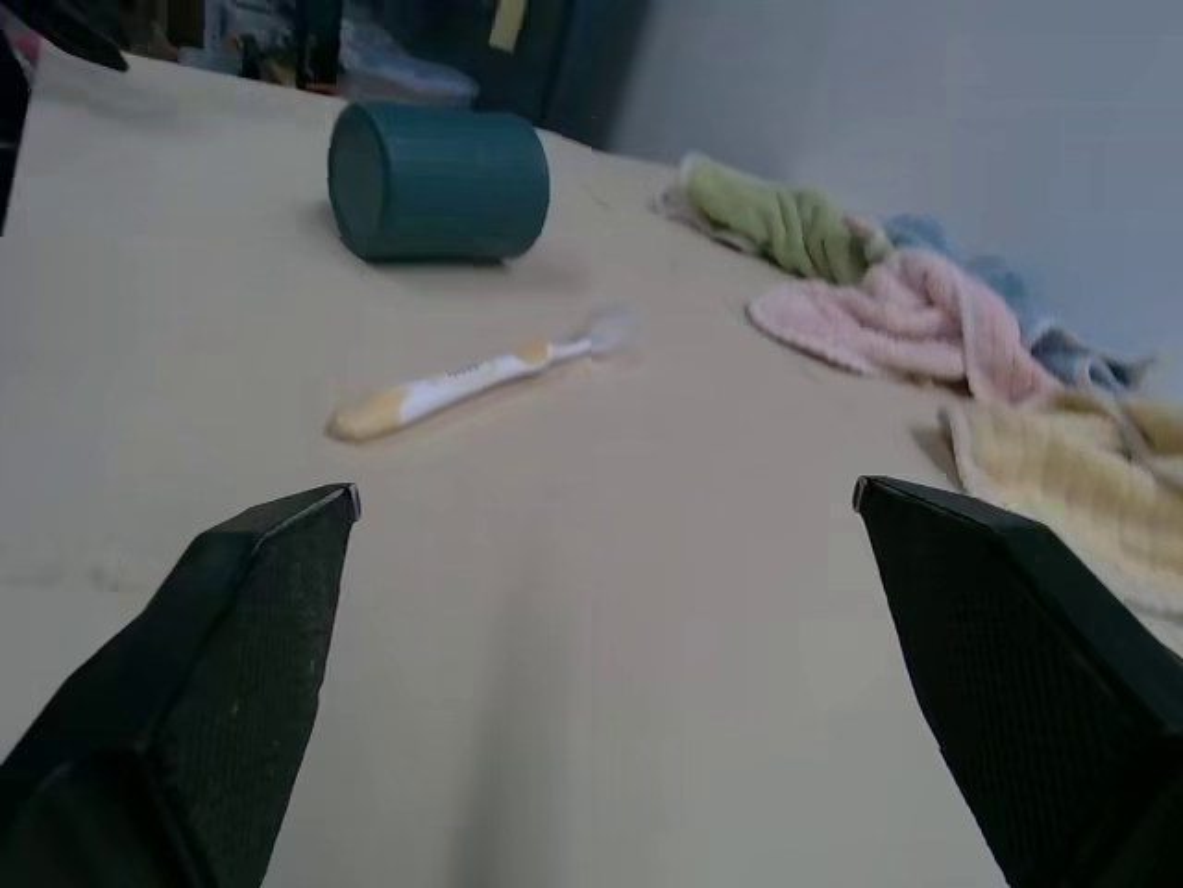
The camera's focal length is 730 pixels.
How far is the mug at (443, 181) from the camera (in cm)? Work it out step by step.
Physical size ≈ 11.8 cm
Edges: (327, 180), (549, 183)
Size in pixels = √((549 - 327)² + (183 - 180)²) = 222 px
Distance from the camera = focal length · physical size / size in pixels = 730 · 11.8 / 222 = 38.8 cm
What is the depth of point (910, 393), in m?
0.490
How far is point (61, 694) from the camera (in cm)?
5.7
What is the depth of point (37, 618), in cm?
17.2
